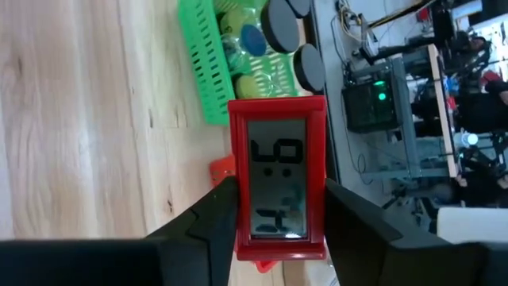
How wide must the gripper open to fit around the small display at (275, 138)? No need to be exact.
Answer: 2cm
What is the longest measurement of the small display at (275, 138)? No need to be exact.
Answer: 4cm
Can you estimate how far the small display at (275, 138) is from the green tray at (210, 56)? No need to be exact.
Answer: 17cm
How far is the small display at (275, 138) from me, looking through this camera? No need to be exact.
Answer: 9cm
